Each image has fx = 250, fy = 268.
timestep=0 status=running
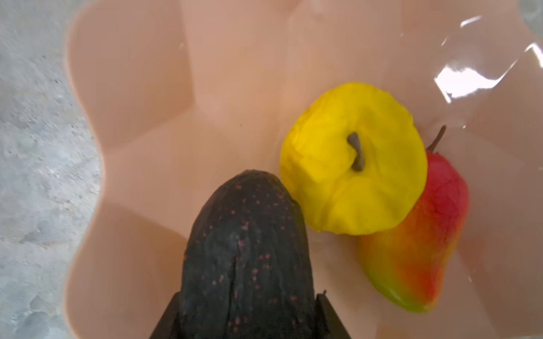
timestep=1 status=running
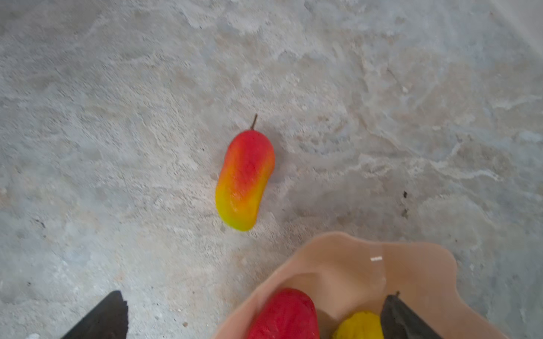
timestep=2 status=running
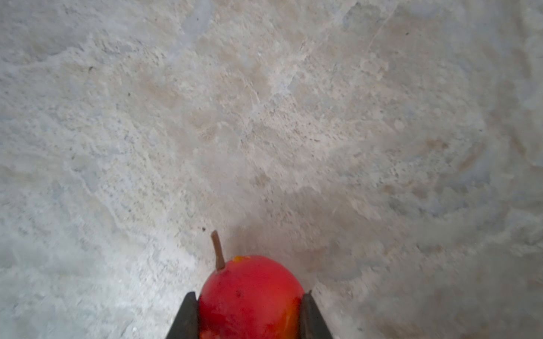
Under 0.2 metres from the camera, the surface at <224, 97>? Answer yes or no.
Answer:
Yes.
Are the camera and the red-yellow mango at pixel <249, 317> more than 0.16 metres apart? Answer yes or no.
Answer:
No.
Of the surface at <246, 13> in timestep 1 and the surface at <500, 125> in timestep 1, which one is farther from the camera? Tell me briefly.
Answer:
The surface at <500, 125> in timestep 1 is the farther one.
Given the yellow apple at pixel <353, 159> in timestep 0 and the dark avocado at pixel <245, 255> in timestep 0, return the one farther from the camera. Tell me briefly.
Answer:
I think the yellow apple.
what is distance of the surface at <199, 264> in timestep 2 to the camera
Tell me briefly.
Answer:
Maybe 0.122 metres.
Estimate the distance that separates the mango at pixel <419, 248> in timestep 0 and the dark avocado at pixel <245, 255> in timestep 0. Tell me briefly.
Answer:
I'd say 0.108 metres.
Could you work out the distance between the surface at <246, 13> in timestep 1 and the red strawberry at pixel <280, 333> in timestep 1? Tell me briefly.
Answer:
approx 0.274 metres
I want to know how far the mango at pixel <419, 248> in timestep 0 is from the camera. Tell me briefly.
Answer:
Approximately 0.139 metres.
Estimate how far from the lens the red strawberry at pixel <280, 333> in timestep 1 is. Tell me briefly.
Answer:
Somewhere near 0.178 metres.
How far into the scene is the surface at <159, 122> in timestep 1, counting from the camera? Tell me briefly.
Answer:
Estimated at 0.230 metres.
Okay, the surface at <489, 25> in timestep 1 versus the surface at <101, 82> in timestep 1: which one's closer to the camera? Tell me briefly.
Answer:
The surface at <101, 82> in timestep 1.
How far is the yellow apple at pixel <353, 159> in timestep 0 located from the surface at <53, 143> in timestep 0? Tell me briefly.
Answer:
About 0.176 metres apart.
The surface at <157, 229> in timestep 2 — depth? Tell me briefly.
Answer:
Estimated at 0.120 metres.
